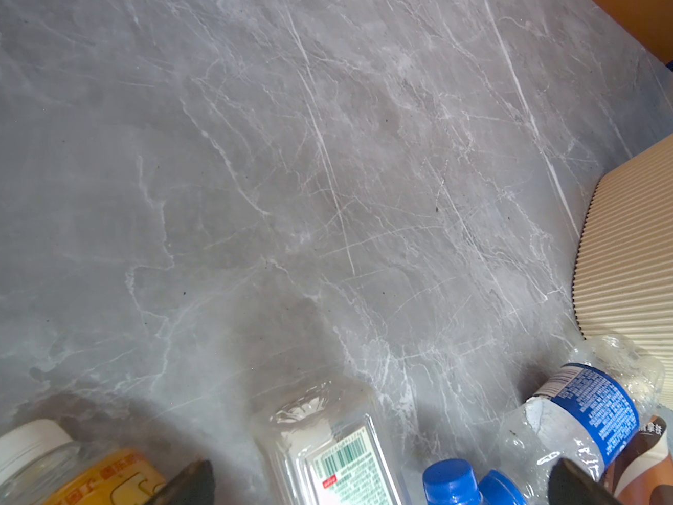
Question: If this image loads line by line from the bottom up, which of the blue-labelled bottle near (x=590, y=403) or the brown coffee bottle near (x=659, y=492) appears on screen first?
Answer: The brown coffee bottle.

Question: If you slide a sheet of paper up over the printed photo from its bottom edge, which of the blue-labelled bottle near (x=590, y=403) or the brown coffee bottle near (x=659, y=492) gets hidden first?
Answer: The brown coffee bottle.

